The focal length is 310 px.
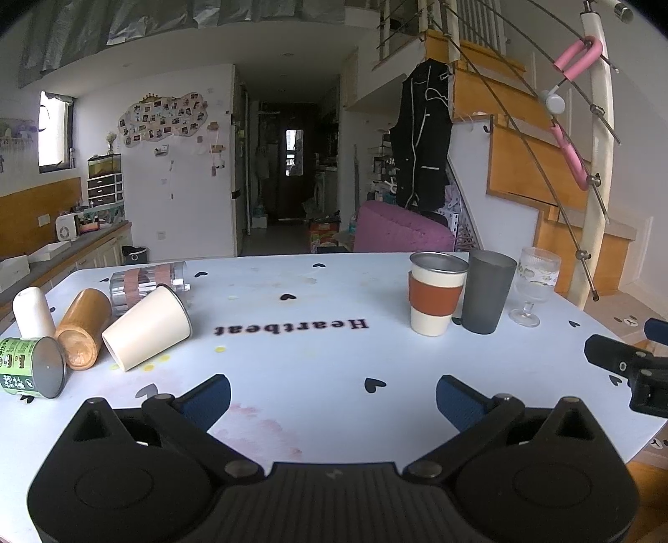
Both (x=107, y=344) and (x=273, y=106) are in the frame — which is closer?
(x=107, y=344)

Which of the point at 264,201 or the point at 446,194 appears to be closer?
the point at 446,194

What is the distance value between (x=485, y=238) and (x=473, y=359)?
0.646m

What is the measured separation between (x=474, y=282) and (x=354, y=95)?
2385 mm

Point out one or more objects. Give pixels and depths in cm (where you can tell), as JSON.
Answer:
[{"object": "bamboo-coloured cup", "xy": [82, 328], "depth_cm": 29.5}, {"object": "cream cup", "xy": [146, 328], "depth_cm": 32.6}, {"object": "pink seat", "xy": [401, 232], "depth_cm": 115.8}, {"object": "white cup", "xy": [31, 311]}, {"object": "grey tumbler", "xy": [487, 290], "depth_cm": 40.4}, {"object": "stemmed glass", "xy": [535, 284]}]

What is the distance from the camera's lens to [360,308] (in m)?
0.500

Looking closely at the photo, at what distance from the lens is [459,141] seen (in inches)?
36.19

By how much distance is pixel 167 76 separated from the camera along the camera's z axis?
2027 mm

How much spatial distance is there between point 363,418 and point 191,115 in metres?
3.030

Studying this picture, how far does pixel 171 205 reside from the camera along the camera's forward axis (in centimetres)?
260.6

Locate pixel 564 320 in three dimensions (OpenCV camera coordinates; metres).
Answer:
(0.443, 0.031, 0.474)

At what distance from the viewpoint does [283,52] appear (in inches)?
77.57

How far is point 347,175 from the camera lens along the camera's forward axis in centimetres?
278.3

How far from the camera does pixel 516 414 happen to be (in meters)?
0.079

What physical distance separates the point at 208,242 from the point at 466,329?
2.874 metres

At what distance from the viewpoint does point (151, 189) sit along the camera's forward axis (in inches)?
97.97

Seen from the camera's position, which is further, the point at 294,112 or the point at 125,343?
the point at 294,112

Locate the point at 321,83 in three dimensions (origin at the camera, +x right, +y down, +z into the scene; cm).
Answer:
(-13.6, -263.0, 302.7)
